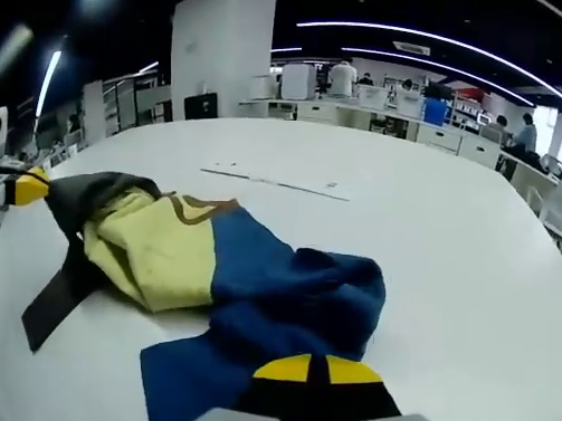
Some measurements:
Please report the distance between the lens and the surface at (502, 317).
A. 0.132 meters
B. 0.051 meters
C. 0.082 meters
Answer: A.
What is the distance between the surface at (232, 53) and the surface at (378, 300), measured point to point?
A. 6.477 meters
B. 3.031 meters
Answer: B.
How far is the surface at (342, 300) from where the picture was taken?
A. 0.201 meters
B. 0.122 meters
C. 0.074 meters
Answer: B.
